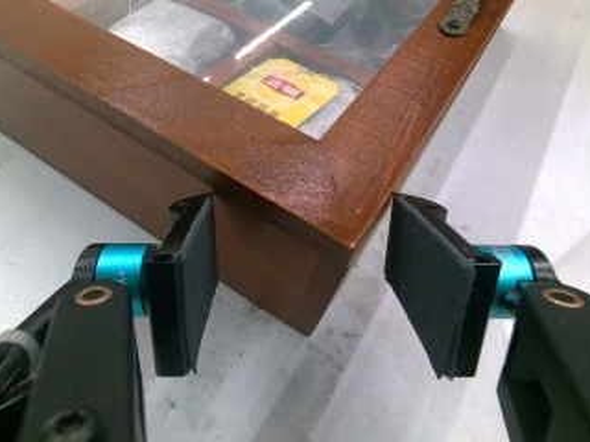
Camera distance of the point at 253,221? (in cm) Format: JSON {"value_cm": 8.9}
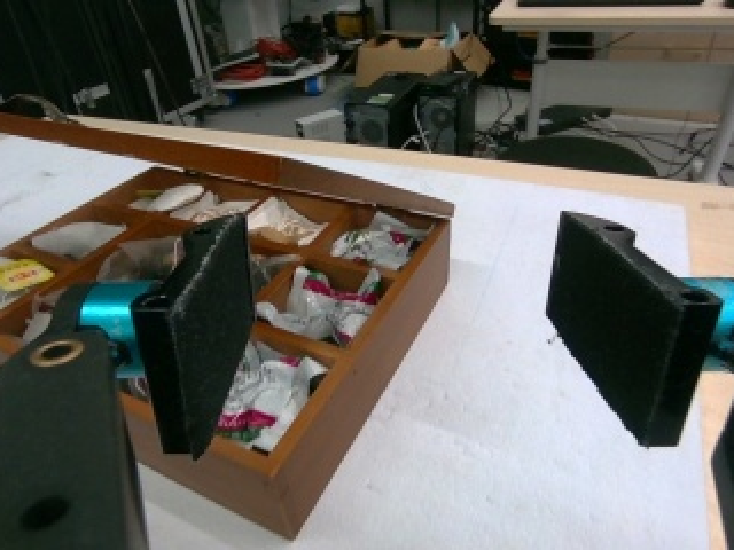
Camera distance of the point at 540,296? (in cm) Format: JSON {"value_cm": 32.8}
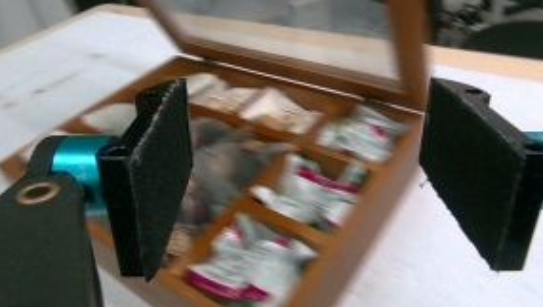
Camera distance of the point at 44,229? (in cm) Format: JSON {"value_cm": 6.3}
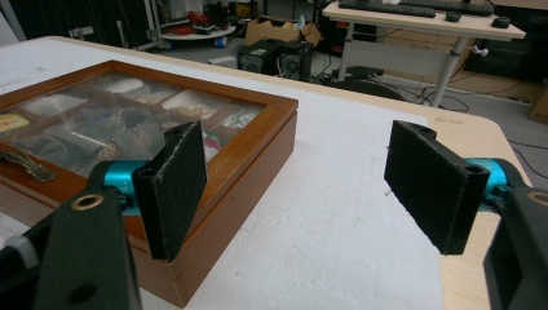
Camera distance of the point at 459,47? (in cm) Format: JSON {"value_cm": 146.3}
